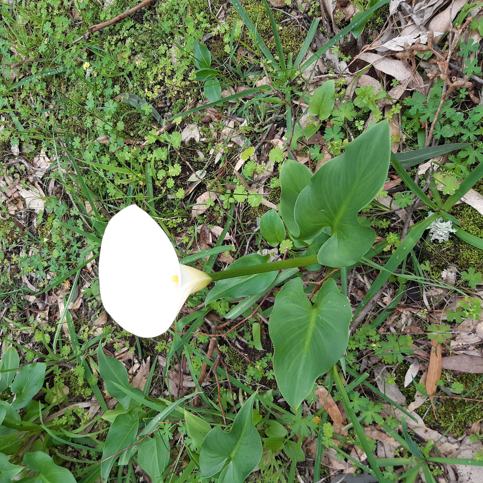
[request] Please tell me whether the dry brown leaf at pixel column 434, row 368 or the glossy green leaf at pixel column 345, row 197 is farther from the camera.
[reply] The dry brown leaf
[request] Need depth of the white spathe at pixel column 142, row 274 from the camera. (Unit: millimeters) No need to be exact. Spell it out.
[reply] Three hundred sixty-eight millimetres
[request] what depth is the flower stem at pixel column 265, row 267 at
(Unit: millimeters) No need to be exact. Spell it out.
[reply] Four hundred fifteen millimetres
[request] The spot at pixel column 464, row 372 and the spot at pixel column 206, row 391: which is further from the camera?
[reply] The spot at pixel column 206, row 391
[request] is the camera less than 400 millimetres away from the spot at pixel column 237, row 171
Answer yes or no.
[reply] No
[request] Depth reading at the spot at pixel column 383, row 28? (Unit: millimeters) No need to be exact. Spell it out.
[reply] Five hundred twenty-two millimetres
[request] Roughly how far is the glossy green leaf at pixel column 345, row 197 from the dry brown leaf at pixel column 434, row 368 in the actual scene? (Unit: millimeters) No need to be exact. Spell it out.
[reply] Two hundred fifty-one millimetres
